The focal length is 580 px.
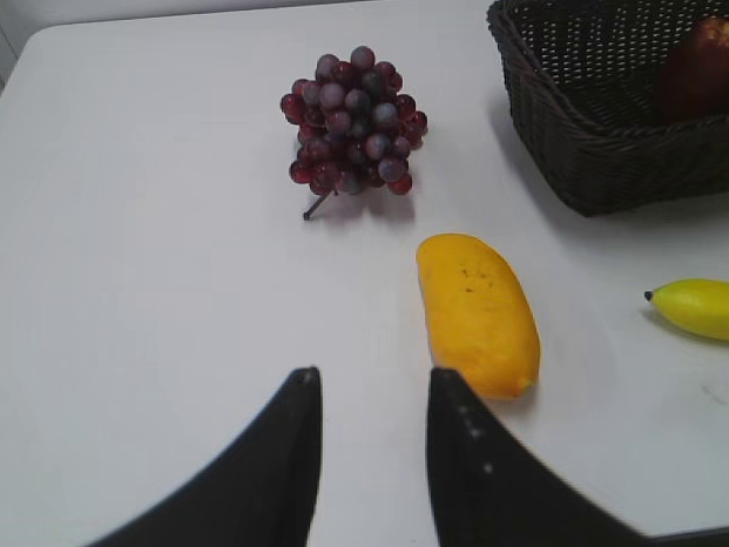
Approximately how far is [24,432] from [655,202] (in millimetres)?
447

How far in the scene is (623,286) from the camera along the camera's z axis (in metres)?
0.394

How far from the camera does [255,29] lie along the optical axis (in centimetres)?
59.6

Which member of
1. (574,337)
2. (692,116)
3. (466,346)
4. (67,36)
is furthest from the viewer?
(67,36)

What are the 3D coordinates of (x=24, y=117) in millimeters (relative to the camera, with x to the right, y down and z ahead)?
(-301, -138, 509)

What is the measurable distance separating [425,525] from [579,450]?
0.096 m

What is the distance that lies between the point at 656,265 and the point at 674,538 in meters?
0.179

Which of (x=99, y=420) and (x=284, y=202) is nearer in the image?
(x=99, y=420)

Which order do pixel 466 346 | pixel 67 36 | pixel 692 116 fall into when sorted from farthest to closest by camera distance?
pixel 67 36 > pixel 692 116 > pixel 466 346

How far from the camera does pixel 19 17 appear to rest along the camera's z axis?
602 mm

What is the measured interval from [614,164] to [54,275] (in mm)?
381

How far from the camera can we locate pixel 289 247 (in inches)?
16.45

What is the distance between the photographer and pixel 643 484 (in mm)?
319

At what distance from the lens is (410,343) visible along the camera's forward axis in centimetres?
36.8

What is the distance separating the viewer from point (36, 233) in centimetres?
42.6

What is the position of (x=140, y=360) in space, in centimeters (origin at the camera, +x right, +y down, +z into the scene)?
(-13.9, 5.4, 36.2)

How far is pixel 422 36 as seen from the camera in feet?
1.913

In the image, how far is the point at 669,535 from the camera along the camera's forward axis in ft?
0.999

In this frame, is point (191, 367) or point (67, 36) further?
point (67, 36)

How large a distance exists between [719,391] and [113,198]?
0.437 metres

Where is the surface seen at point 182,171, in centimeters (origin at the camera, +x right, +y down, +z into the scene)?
(-14.8, -8.2, 46.6)

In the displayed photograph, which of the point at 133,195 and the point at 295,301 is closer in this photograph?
the point at 295,301

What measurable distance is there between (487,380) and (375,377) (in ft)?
0.237
